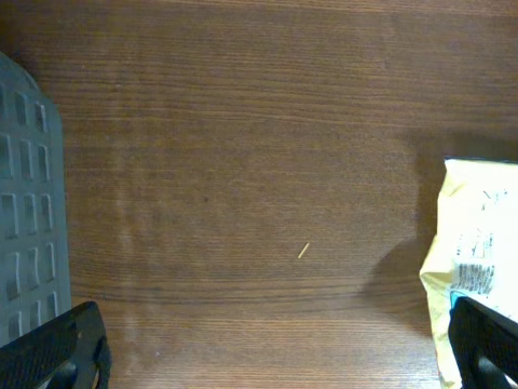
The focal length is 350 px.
Which way, and how far, should the hand shift sideways to be centered on the grey basket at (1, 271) (mm)?

161 millimetres left

Tell me the along-axis distance from the gripper's tips to the grey basket. Report lengths in mm.

91 millimetres

